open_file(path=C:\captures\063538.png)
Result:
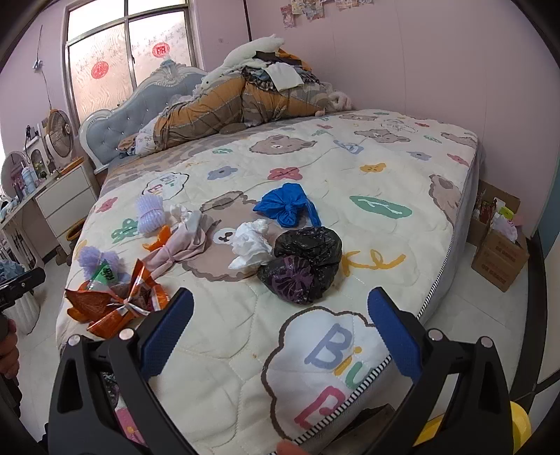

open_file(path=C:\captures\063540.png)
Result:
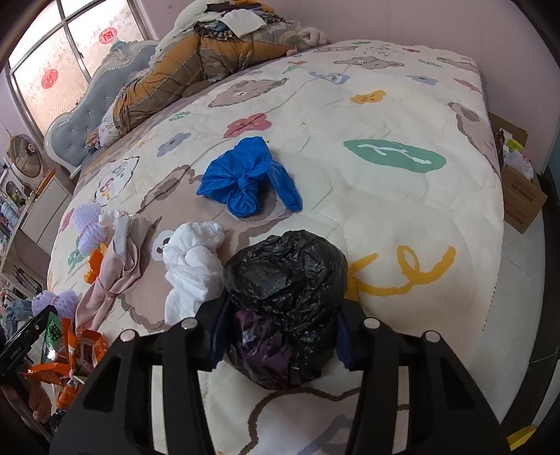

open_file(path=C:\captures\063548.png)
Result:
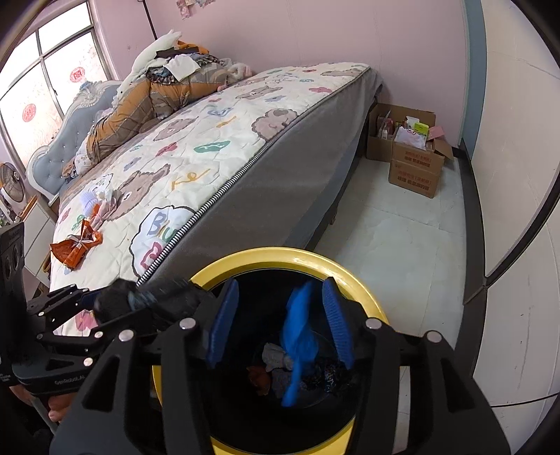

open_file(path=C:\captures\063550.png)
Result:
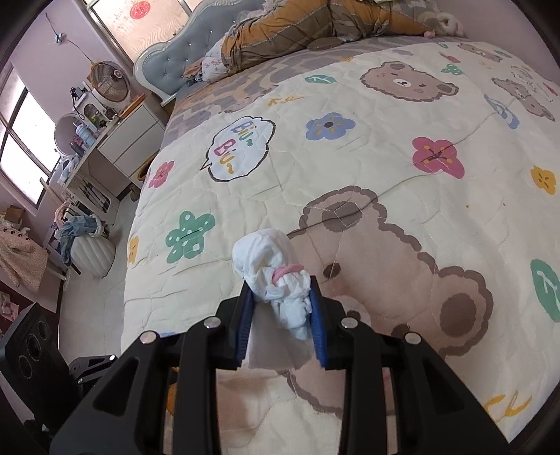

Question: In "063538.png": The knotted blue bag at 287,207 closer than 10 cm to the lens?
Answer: No.

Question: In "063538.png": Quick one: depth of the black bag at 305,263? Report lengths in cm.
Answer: ~19.9 cm.

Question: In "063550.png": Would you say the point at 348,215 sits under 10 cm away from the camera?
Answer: No.

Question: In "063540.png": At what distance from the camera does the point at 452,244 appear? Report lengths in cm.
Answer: ~11.8 cm.

